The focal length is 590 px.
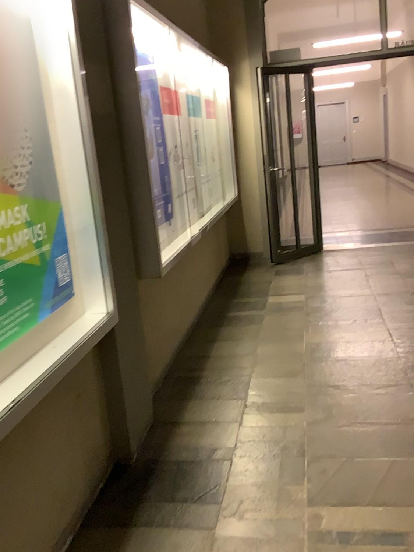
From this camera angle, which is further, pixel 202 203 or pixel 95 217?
pixel 202 203

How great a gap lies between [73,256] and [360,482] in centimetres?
148

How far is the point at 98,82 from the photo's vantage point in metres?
2.55

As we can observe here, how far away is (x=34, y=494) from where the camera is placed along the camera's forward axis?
1996 mm

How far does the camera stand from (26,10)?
6.64 feet

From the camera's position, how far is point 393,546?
2.05m

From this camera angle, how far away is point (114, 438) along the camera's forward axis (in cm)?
269

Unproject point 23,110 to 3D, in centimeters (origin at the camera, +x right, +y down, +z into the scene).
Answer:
(-62, -56, 196)

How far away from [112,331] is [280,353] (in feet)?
5.25

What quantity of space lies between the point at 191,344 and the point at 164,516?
1.95 m

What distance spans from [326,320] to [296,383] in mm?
1129

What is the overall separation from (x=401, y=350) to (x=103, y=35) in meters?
2.56

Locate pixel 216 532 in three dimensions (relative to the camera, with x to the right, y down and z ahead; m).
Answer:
(0.04, 0.96, 2.22)

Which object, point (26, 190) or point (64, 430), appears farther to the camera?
point (64, 430)

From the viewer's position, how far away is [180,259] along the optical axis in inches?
163

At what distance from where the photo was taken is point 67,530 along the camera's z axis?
7.37 ft

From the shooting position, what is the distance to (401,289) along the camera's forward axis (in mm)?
4933

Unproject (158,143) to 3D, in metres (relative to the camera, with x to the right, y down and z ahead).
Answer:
(-0.31, -0.86, 3.78)

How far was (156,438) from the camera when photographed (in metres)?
2.98

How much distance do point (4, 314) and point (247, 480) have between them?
1.32 meters

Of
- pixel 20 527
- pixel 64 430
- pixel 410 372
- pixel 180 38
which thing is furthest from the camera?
pixel 180 38

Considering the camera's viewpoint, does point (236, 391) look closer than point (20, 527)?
No

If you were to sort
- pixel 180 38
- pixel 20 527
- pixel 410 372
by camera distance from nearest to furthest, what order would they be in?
pixel 20 527 → pixel 410 372 → pixel 180 38
